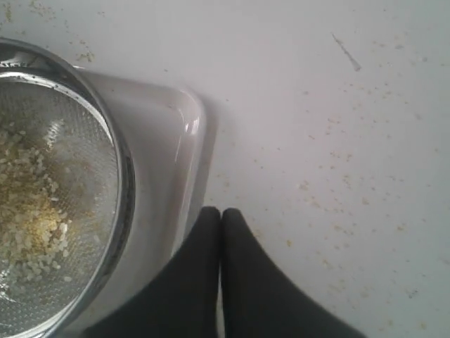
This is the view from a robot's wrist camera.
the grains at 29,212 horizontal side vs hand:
left
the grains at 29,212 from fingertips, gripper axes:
left 13.4 cm, down 4.7 cm, forward 11.1 cm
